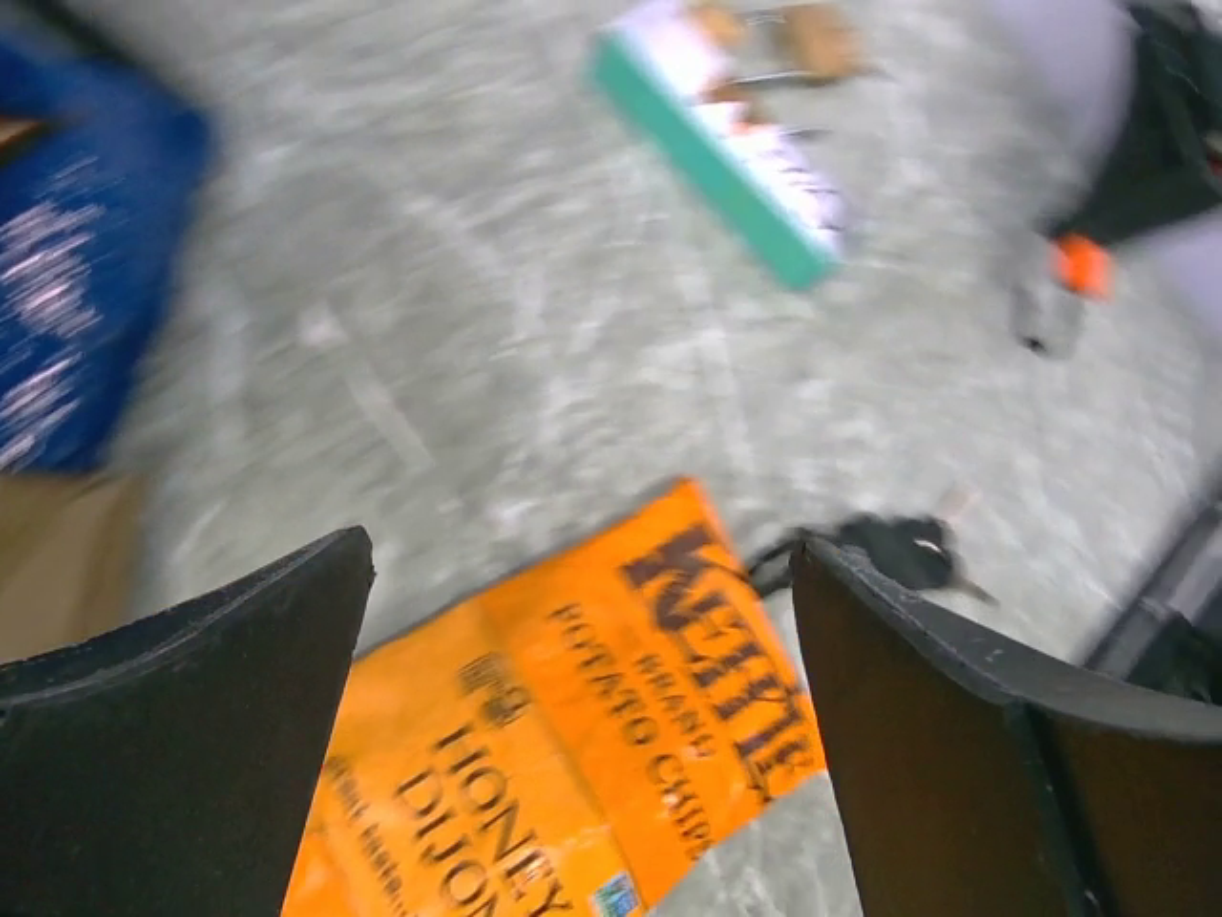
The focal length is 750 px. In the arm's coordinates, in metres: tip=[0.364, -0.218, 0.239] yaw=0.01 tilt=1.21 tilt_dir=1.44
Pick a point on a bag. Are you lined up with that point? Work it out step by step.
Bag: at (104, 167)
Spot straight below the gripper: (436, 629)
Offset right in the image ≈ -0.144 m
Offset up in the image ≈ 0.157 m
Image right, in the arm's axes = (cos(yaw), sin(yaw)) = (cos(0.01), sin(0.01)) = (1.000, 0.010)
Image up, in the arm's axes = (-sin(yaw), cos(yaw)) = (-0.010, 1.000)
Move = offset right · image right + offset up · image up = -0.144 · (1.000, 0.010) + 0.157 · (-0.010, 1.000) = (-0.146, 0.156) m
Goal = tip + move = (0.364, -0.218) + (-0.146, 0.156) = (0.218, -0.062) m
Length of the move = √((-0.146)² + 0.156²) = 0.214 m
Lined up (within 0.02 m)? 0.214 ≥ 0.02, so no
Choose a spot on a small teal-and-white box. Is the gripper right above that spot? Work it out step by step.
Small teal-and-white box: at (659, 65)
Spot straight below the gripper: (436, 629)
Offset right in the image ≈ 0.094 m
Offset up in the image ≈ 0.313 m
Image right, in the arm's axes = (cos(yaw), sin(yaw)) = (cos(0.01), sin(0.01)) = (1.000, 0.010)
Image up, in the arm's axes = (-sin(yaw), cos(yaw)) = (-0.010, 1.000)
Move = offset right · image right + offset up · image up = 0.094 · (1.000, 0.010) + 0.313 · (-0.010, 1.000) = (0.091, 0.314) m
Goal = tip + move = (0.364, -0.218) + (0.091, 0.314) = (0.455, 0.096) m
Length of the move = √(0.091² + 0.314²) = 0.327 m
Lined up (within 0.02 m)? 0.327 ≥ 0.02, so no
